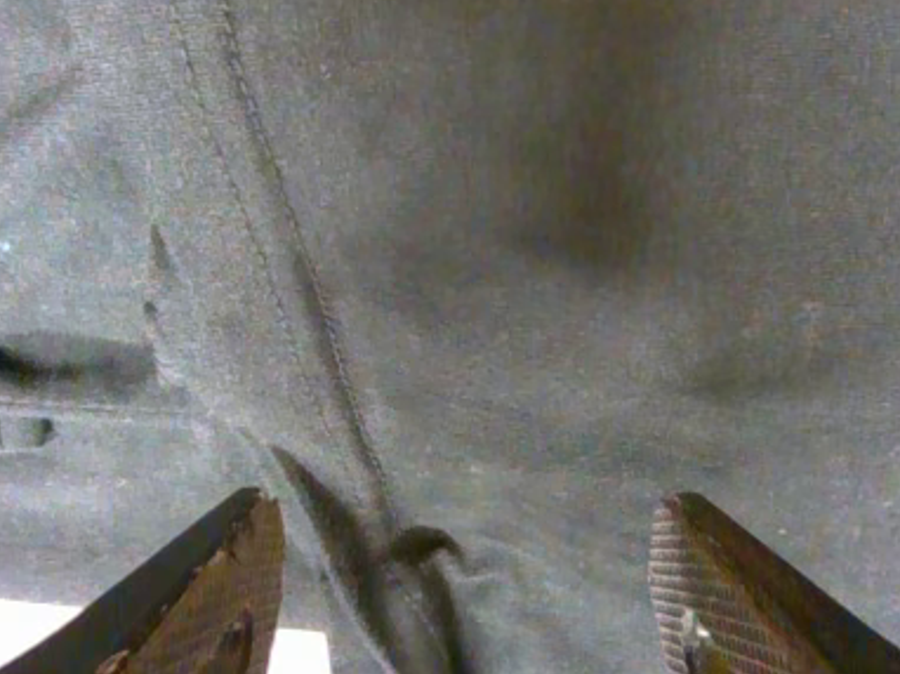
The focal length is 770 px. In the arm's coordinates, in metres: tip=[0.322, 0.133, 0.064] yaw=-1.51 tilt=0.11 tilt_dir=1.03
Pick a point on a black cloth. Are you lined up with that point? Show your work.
Black cloth: pixel (484, 208)
Where the gripper would land: (494, 313)
Offset right in the image ~ -0.003 m
Offset up in the image ~ 0.022 m
Image right, in the arm's axes = (cos(yaw), sin(yaw)) = (cos(-1.51), sin(-1.51)) = (0.061, -0.998)
Image up, in the arm's axes = (-sin(yaw), cos(yaw)) = (0.998, 0.061)
Move = offset right * image right + offset up * image up = -0.003 * (0.061, -0.998) + 0.022 * (0.998, 0.061) = (0.022, 0.004) m
Target = tip + move = (0.322, 0.133) + (0.022, 0.004) = (0.344, 0.137) m
Length of the move = sqrt(0.022**2 + 0.004**2) = 0.022 m
Lined up (within 0.02 m)? 0.022 >= 0.02, so no
